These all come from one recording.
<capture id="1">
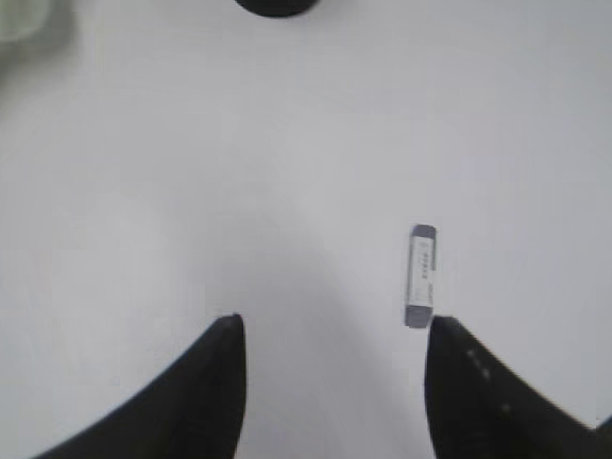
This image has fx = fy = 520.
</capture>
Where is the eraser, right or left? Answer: right
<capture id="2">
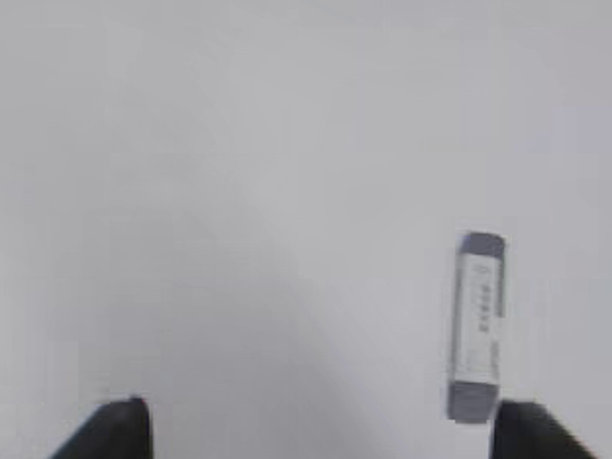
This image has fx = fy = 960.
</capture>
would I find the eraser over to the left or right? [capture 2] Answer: right
